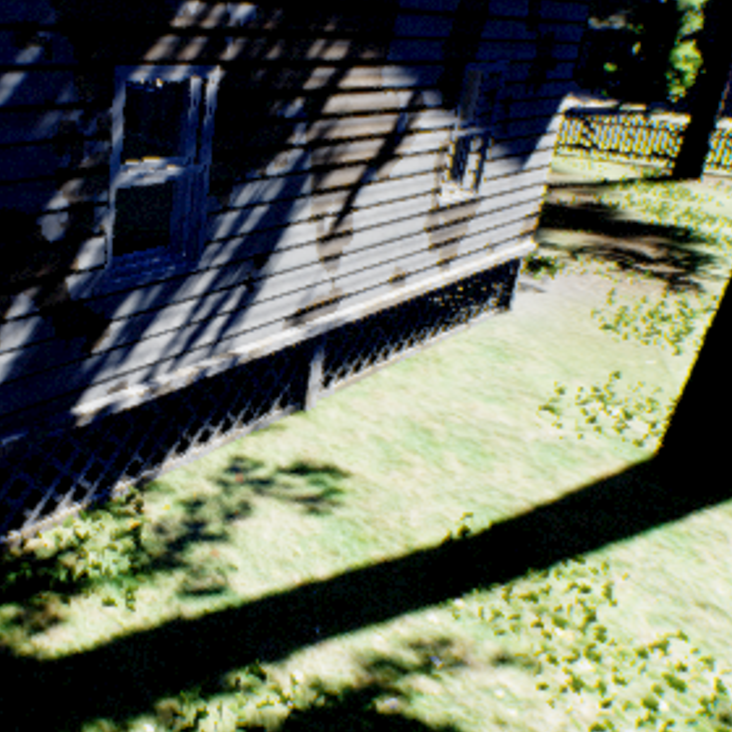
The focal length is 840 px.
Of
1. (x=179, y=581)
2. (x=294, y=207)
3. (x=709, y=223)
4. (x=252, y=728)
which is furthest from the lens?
(x=709, y=223)

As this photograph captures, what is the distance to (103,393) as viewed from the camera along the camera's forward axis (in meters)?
6.23

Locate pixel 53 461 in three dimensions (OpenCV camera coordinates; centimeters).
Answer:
(-242, 74, 616)

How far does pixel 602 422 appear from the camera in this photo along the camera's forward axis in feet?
33.0

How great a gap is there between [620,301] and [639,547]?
720cm

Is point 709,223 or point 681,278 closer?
point 681,278

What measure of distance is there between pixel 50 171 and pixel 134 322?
4.99 feet

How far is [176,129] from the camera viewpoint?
50.9 feet

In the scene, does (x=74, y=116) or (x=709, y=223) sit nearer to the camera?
(x=74, y=116)

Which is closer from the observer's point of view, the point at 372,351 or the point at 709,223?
the point at 372,351

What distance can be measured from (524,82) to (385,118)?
309 centimetres

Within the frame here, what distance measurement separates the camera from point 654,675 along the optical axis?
20.8ft

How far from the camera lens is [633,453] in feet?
31.1

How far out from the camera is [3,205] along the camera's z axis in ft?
15.9

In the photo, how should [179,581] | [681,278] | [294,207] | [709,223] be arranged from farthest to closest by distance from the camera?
[709,223]
[681,278]
[294,207]
[179,581]

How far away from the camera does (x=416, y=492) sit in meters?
7.96

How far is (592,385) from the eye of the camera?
10796mm

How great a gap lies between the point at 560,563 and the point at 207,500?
293 centimetres

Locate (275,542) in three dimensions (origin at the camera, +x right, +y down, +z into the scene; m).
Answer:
(-0.77, 1.42, 6.84)

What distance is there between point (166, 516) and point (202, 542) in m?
0.44

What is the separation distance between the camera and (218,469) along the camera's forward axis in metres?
7.65

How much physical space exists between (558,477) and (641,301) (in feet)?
21.8

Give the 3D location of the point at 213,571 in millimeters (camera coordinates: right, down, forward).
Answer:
(-1189, 1558, 6345)
